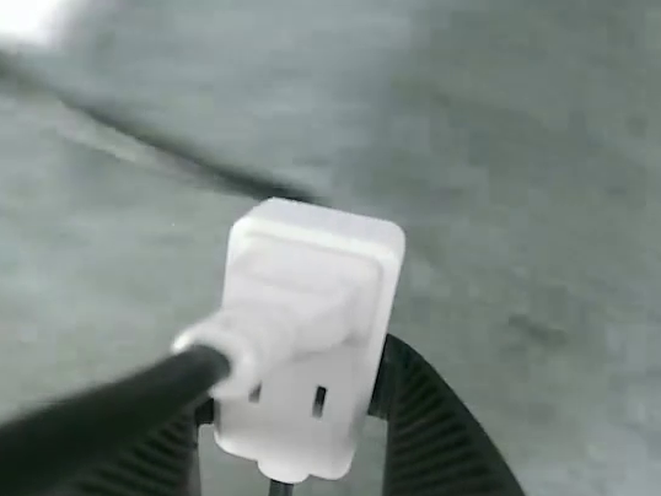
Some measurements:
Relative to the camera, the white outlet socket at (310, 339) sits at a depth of 10.5 centimeters.
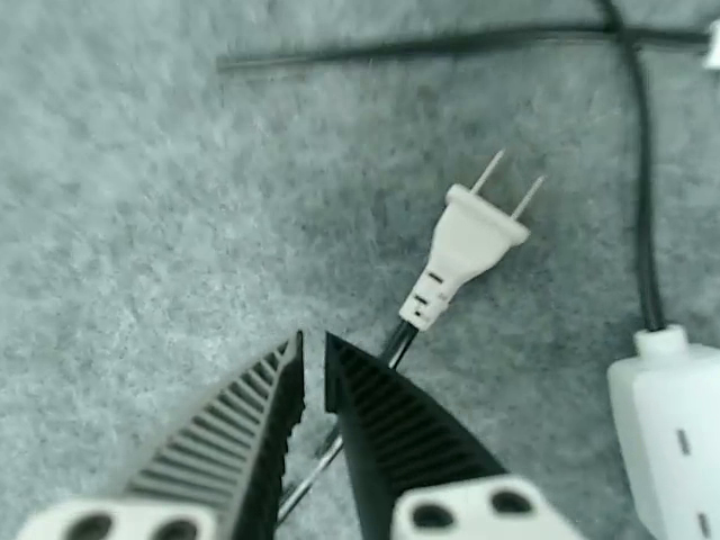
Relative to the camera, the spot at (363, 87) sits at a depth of 15.0 centimeters.
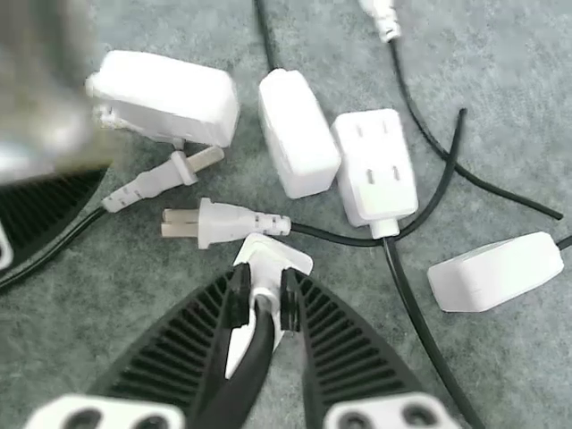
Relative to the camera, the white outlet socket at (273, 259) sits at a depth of 15.4 centimeters.
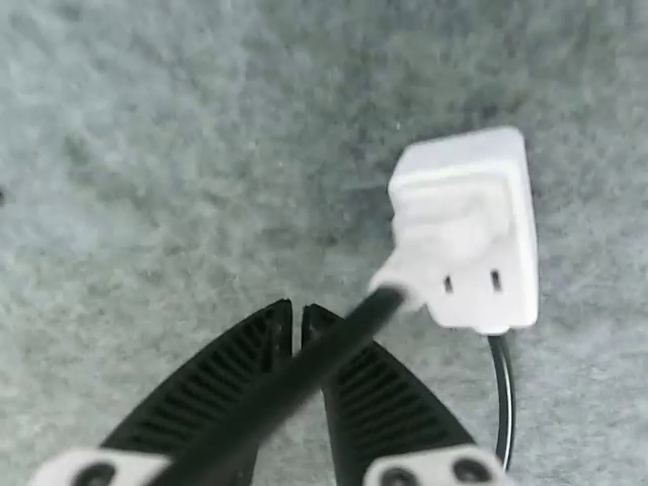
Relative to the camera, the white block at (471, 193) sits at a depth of 10.0 centimeters.
